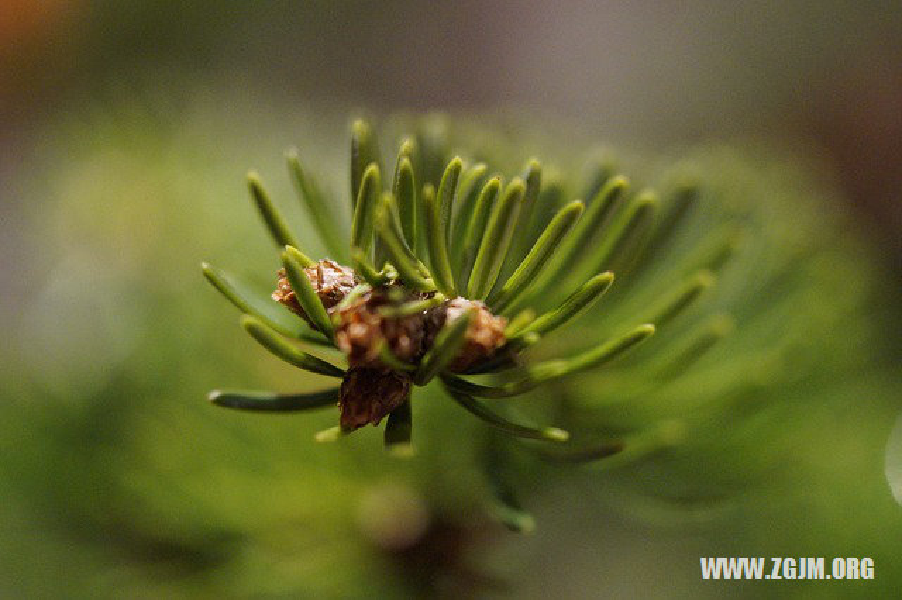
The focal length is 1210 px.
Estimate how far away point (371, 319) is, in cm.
8.8
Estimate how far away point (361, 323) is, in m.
0.088
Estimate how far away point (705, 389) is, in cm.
12.3
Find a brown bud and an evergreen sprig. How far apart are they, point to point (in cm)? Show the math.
Brown bud: at (381, 331), depth ≈ 8.8 cm
Evergreen sprig: at (474, 269), depth ≈ 9.4 cm
Difference in the image plane ≈ 0.8 cm
Depth difference = 9.4 − 8.8 = 0.6 cm
Distance = √(difference in the image plane² + depth difference²) = √(0.8² + 0.6²) = 1.0 cm
